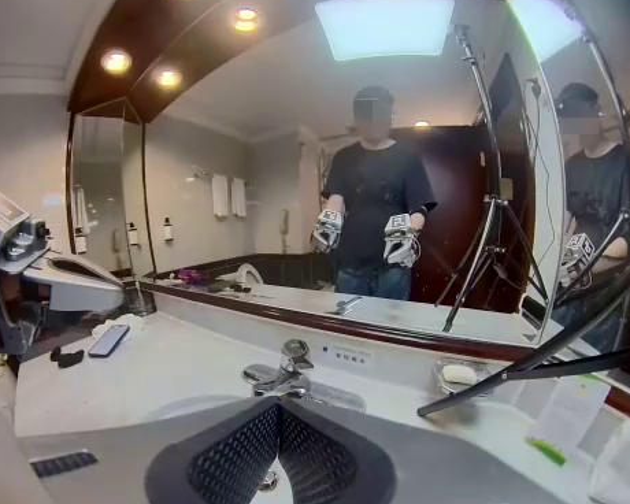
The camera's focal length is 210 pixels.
- the faucet @ x=286, y=373/the spot at pixel x=154, y=196 farther from lens: The spot at pixel x=154, y=196
- closer one (the spot at pixel x=152, y=132, the spot at pixel x=300, y=362): The spot at pixel x=300, y=362
- dist the spot at pixel x=143, y=334 to the faucet @ x=286, y=373: 23.1 inches
- lens-to-spot at pixel x=281, y=300 distance: 36.0 inches
- farthest of the spot at pixel x=185, y=143 and the spot at pixel x=274, y=128: The spot at pixel x=274, y=128
